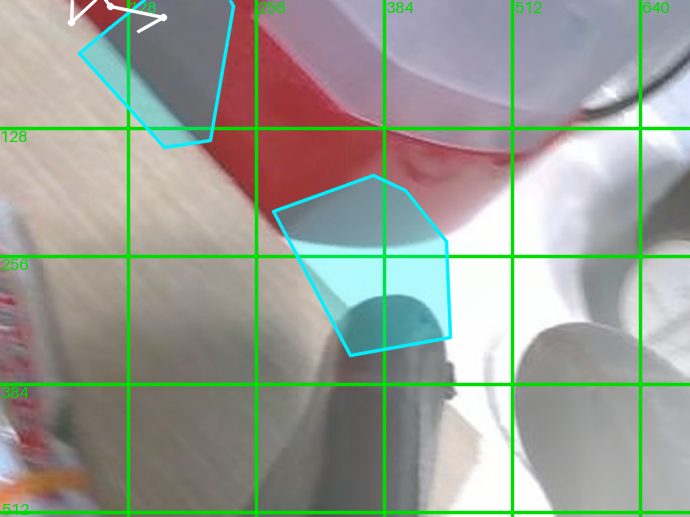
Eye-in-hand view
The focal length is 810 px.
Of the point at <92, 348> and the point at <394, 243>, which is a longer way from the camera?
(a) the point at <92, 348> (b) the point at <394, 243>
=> b
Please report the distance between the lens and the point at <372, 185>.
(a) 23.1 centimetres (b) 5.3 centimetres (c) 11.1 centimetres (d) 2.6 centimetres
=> a
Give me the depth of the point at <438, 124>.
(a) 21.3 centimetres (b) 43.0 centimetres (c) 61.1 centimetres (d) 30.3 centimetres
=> a
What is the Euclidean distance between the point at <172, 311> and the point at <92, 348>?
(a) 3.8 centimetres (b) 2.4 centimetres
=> b
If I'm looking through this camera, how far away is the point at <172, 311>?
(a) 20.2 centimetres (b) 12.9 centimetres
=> a
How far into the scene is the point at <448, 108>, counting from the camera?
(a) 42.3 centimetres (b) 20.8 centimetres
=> b
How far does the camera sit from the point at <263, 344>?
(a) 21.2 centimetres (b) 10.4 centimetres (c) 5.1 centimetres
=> a
